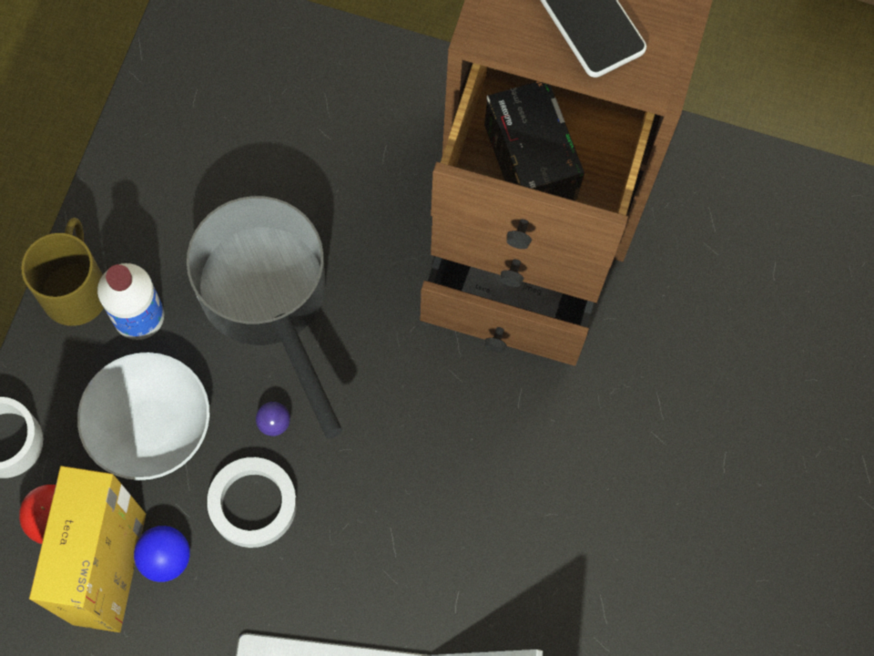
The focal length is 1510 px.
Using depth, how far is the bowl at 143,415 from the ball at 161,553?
0.20 m.
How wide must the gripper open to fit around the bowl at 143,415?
0.16 m.
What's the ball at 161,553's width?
0.06 m.
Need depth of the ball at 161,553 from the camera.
1.79 m.
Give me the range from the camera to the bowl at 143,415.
1.91 m.
